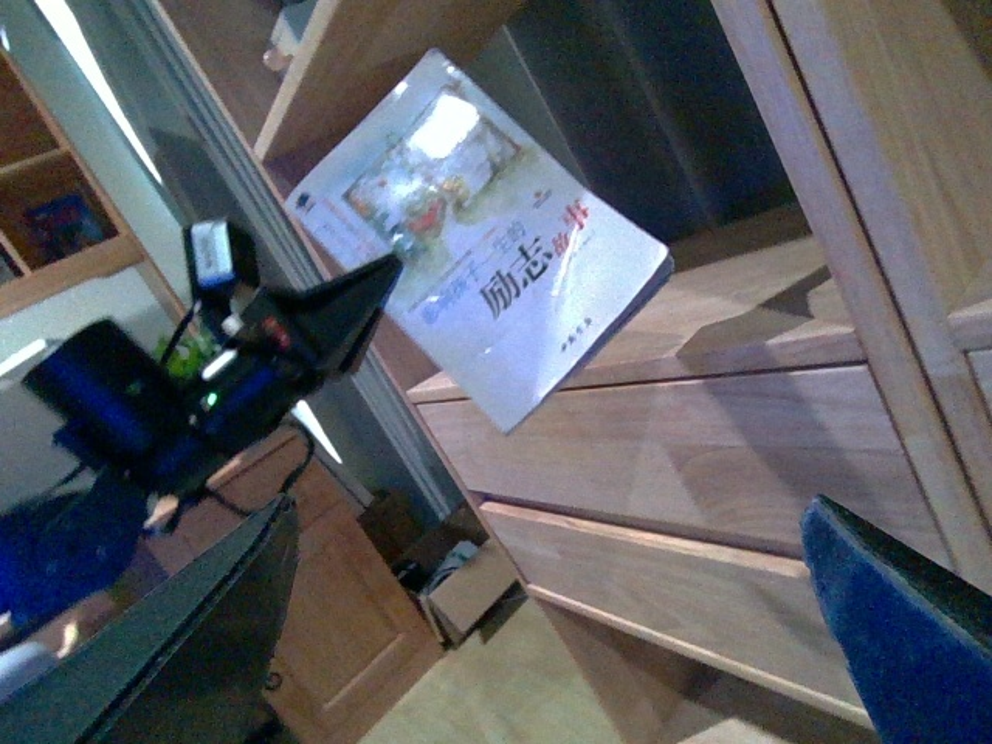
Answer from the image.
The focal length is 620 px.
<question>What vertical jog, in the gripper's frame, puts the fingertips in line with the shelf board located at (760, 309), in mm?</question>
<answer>98 down</answer>
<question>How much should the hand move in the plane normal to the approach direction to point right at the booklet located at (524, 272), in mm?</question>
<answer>8 right and 61 down</answer>
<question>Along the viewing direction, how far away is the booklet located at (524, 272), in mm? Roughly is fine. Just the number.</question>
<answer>373</answer>
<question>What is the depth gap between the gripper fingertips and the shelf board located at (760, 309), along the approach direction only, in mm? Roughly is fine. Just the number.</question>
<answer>310</answer>
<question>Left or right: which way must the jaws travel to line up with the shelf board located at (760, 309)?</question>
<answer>right</answer>
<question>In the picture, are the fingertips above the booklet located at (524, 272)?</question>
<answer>no</answer>
